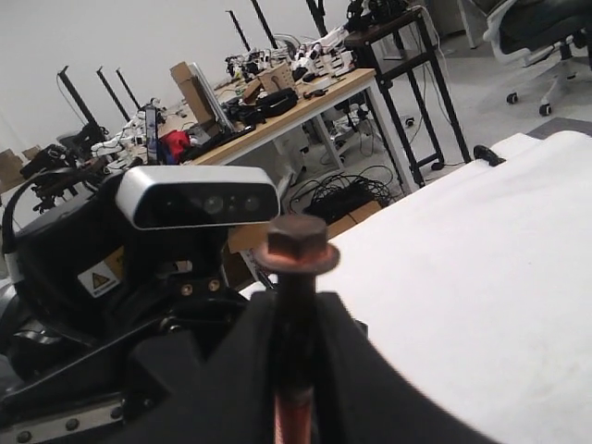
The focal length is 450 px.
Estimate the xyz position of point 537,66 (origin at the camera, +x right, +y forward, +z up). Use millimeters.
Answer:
(1654, 3128, 933)

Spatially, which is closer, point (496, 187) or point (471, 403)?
point (471, 403)

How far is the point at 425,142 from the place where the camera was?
8.992 ft

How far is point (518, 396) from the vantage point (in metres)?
0.369

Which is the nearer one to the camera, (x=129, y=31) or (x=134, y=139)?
(x=134, y=139)

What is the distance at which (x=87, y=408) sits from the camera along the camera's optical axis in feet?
0.551

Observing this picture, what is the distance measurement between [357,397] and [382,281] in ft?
1.715

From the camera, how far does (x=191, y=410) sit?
0.066 m

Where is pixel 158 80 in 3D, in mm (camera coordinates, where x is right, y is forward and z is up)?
(-1125, 3678, 989)

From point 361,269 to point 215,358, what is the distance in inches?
21.92

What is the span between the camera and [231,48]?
371.6cm

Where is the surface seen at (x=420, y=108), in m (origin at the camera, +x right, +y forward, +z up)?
(0.659, 2.422, 0.499)

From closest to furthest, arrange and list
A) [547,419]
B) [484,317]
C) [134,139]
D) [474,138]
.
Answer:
[547,419] → [484,317] → [134,139] → [474,138]

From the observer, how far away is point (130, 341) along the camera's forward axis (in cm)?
18.2

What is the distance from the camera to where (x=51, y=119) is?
11.808 feet

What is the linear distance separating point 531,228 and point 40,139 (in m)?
3.894

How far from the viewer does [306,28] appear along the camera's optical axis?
3.650m

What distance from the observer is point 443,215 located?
2.136 feet

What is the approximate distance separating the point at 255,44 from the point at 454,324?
3.654 m

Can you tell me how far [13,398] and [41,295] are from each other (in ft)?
0.230

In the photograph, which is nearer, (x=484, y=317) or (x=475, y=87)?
(x=484, y=317)

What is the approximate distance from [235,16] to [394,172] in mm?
2025

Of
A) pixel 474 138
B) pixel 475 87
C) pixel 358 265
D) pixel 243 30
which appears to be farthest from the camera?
pixel 243 30
